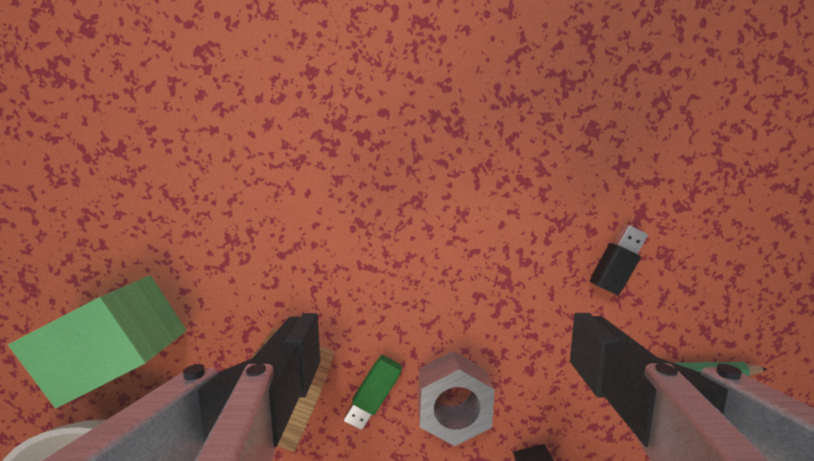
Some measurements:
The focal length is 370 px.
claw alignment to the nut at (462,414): Right: 1.8 cm and down: 8.2 cm
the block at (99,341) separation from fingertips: 15.9 cm
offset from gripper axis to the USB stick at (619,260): Right: 9.9 cm and up: 0.6 cm
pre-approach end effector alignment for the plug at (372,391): Left: 3.2 cm and down: 6.8 cm
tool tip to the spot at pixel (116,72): 20.1 cm
